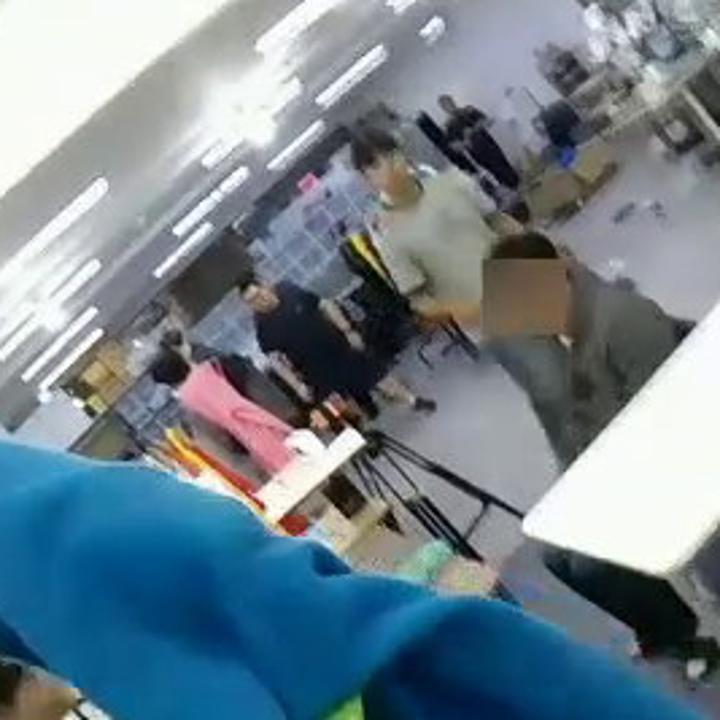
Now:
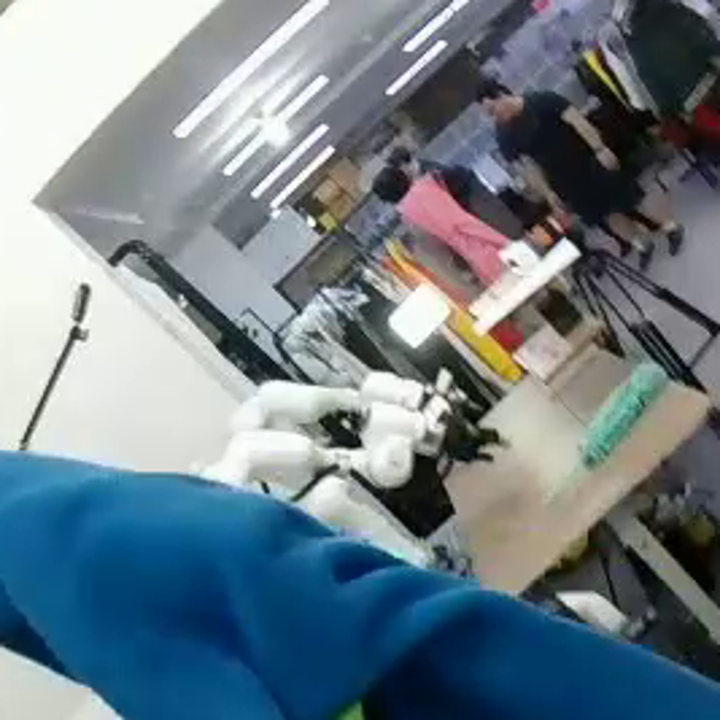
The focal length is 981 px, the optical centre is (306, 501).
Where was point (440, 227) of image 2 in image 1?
[218, 413]
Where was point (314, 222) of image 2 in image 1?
[82, 404]
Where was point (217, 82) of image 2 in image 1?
out of view
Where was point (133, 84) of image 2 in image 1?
out of view
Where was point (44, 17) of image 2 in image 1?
out of view
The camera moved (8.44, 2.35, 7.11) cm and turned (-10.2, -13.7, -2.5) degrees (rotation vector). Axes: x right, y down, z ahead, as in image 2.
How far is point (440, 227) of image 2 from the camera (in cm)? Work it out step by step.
Same point in image 1: (218, 413)
Lens distortion: too large to triangulate
Depth by eye ≈ 344.6 cm
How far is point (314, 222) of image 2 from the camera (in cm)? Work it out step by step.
Same point in image 1: (82, 404)
Lens distortion: too large to triangulate
Depth by eye ≈ 627.4 cm
